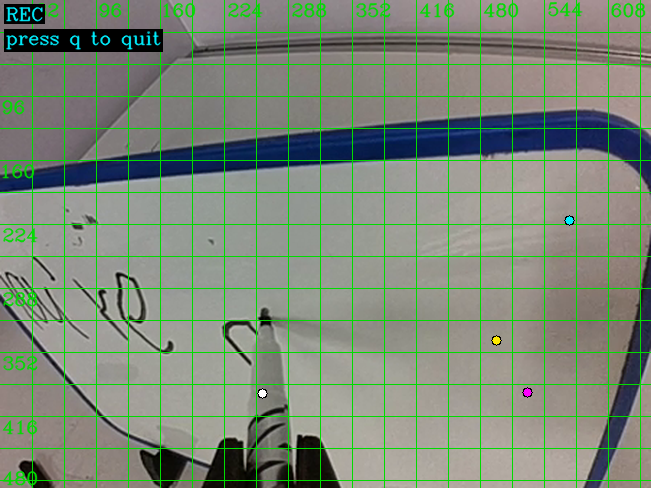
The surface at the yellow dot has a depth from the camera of 11.8 centimetres.
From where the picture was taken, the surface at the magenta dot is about 12.7 centimetres away.
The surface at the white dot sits 11.2 centimetres from the camera.
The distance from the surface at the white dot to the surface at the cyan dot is 7.6 centimetres.
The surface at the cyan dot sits 8.7 centimetres from the camera.
